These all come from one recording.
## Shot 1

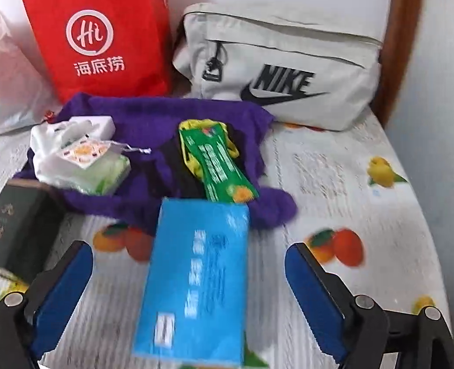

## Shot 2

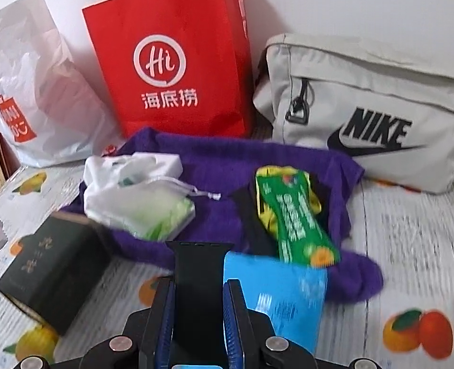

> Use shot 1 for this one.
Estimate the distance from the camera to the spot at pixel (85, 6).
30.7 centimetres.
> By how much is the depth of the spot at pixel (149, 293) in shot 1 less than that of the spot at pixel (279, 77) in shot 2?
19.0 centimetres.
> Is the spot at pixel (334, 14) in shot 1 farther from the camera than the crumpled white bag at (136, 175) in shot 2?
Yes.
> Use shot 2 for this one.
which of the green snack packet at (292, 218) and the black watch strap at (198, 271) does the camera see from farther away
The green snack packet.
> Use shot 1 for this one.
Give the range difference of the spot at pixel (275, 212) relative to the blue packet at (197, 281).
9.4 centimetres.
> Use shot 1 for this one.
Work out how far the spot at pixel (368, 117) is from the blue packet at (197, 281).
45.8 centimetres.
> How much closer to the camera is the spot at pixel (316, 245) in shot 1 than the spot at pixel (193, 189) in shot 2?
6.1 centimetres.
